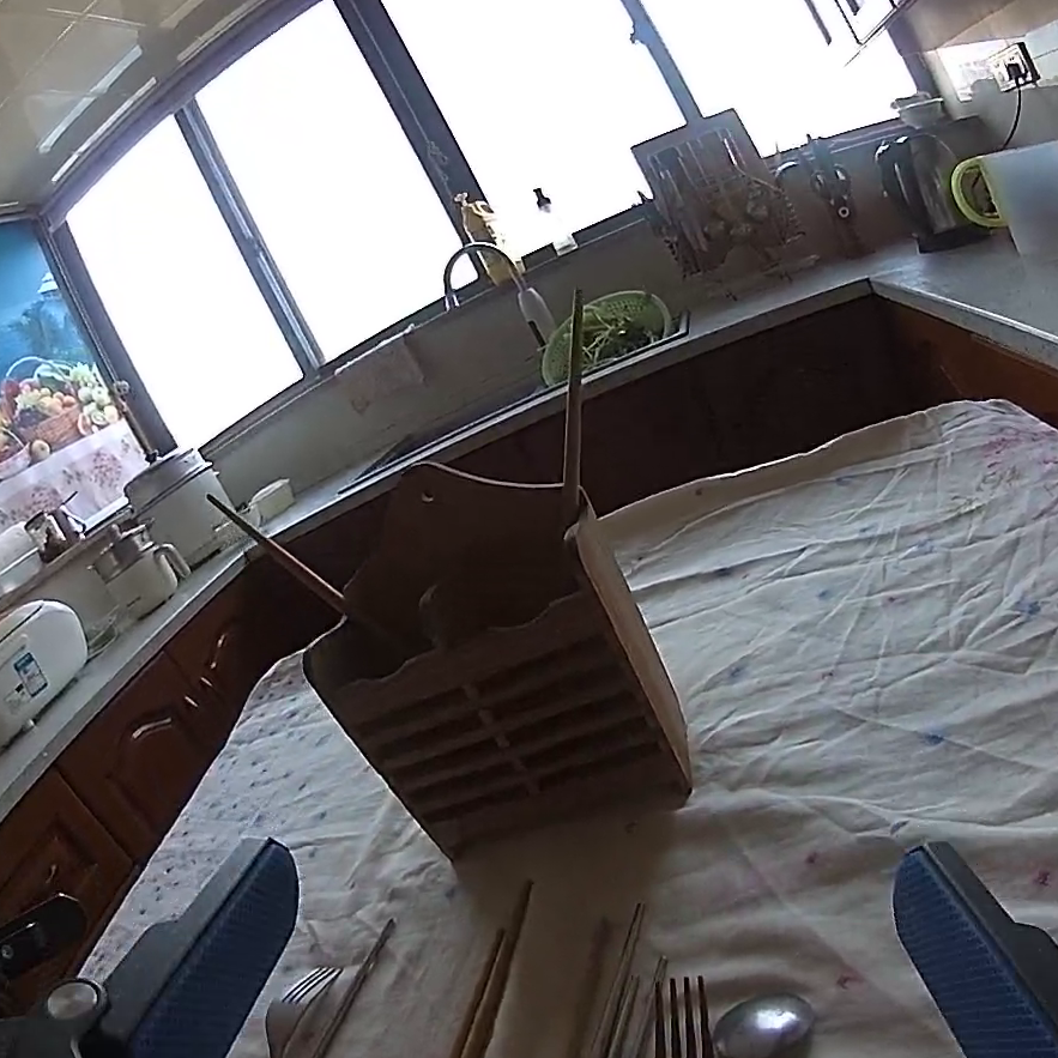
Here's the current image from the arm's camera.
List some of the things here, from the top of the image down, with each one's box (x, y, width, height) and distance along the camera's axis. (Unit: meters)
- electric kettle: [875, 131, 111, 122]; 1.029 m
- brown utensil holder: [304, 464, 387, 393]; 0.323 m

